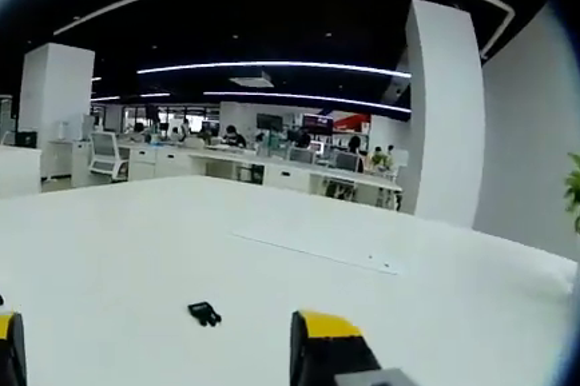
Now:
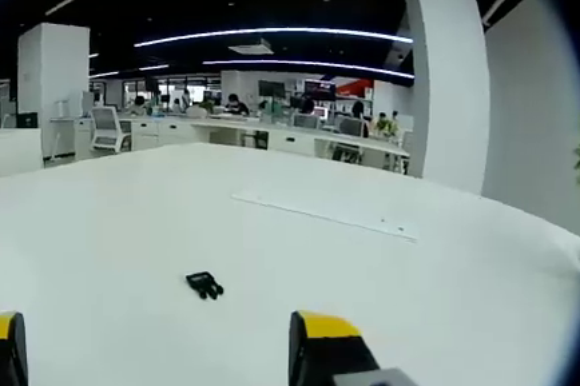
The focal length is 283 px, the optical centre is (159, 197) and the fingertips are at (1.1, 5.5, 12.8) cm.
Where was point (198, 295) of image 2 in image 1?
[199, 323]
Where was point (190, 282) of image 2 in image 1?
[191, 311]
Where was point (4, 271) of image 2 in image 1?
[15, 289]
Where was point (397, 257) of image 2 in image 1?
[387, 289]
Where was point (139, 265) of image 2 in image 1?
[144, 293]
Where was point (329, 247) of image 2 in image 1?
[318, 282]
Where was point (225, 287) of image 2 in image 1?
[222, 316]
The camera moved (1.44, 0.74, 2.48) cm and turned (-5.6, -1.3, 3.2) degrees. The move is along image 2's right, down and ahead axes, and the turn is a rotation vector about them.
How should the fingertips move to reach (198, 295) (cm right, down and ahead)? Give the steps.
Same point in image 1: (199, 323)
Lens distortion: too large to triangulate
Depth by eye ~ 19.8 cm
Right of the camera ~ 2.9 cm
Down from the camera ~ 7.3 cm
Offset = (right, down, depth) - fingertips = (2.9, 7.3, 19.8) - (1.1, 5.5, 12.8) = (1.8, 1.8, 7.0) cm
If I closed now, would that point be between the fingertips? no
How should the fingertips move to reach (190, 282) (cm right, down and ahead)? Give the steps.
Same point in image 1: (191, 311)
Lens distortion: too large to triangulate
Depth by eye ~ 21.0 cm
Right of the camera ~ 2.4 cm
Down from the camera ~ 6.6 cm
Offset = (right, down, depth) - fingertips = (2.4, 6.6, 21.0) - (1.1, 5.5, 12.8) = (1.3, 1.1, 8.2) cm
If I closed now, would that point be between the fingertips? no
